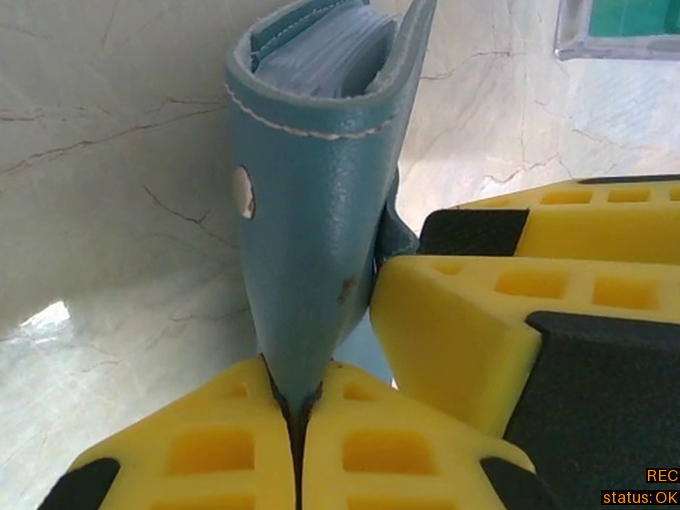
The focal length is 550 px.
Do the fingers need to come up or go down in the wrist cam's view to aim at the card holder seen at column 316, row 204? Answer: Up, in the camera frame.
